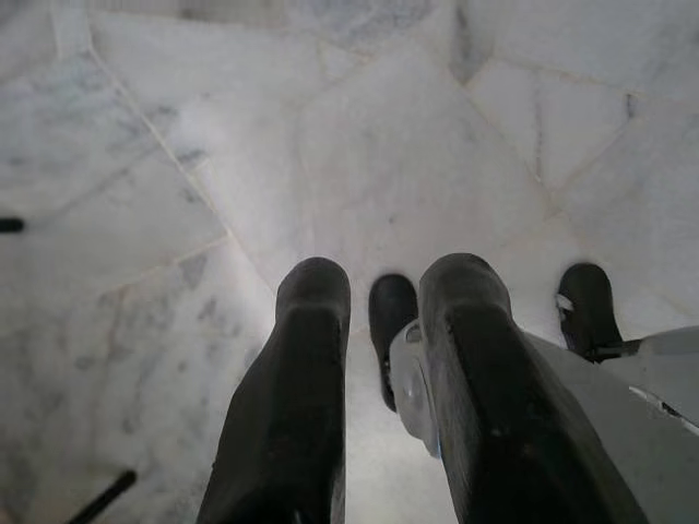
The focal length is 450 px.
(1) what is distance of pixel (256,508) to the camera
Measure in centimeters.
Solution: Pixel (256,508) sits about 6.6cm away.
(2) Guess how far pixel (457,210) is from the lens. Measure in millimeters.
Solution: The camera is 604mm from pixel (457,210).
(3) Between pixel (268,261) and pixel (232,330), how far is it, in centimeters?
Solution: About 11.0cm, straight-line.
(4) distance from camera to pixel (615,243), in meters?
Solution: Looks like 0.603m.
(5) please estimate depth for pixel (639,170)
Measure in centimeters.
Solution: I'd estimate 59.2cm.
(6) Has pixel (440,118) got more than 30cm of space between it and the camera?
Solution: Yes
